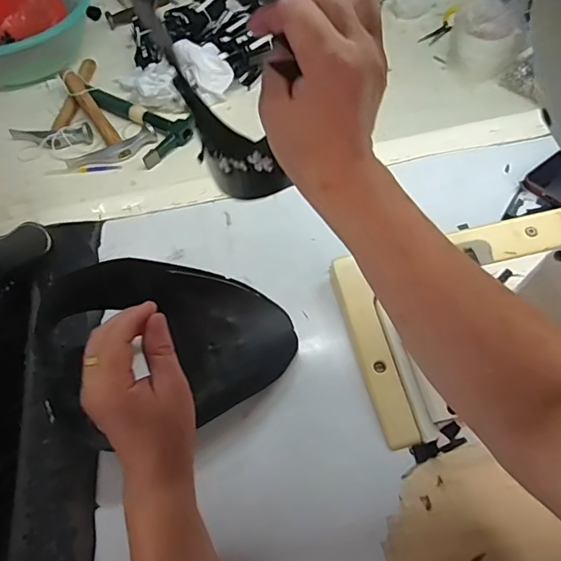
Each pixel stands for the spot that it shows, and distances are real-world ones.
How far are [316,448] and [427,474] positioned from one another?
0.314 feet

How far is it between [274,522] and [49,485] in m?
0.20

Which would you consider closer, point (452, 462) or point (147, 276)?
point (452, 462)

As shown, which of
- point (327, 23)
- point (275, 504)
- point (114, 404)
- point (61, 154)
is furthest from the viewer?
point (61, 154)

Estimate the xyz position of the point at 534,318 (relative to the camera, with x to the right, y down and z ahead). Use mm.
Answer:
(155, 23, 302)

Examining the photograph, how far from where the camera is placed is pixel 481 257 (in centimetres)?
51.7

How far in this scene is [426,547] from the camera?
1.280 feet

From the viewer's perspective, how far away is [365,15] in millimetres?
272

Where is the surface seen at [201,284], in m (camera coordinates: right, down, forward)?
(-0.082, 0.004, 0.510)

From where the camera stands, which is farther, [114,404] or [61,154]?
[61,154]

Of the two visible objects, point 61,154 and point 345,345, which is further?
point 61,154

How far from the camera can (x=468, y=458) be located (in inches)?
16.36

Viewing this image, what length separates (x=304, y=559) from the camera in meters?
0.39

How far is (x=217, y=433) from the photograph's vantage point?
0.44 meters

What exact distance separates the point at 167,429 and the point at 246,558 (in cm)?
13.4

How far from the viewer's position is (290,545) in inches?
15.55

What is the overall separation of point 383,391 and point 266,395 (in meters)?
0.11

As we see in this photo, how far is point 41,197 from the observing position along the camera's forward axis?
2.443 ft

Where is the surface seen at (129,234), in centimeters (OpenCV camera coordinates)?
(-18.3, -5.6, 60.1)

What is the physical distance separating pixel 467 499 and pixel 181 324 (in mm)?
298

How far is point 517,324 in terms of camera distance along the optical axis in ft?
0.97

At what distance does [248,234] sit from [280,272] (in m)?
0.07

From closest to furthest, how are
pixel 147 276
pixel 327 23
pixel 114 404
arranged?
1. pixel 327 23
2. pixel 114 404
3. pixel 147 276
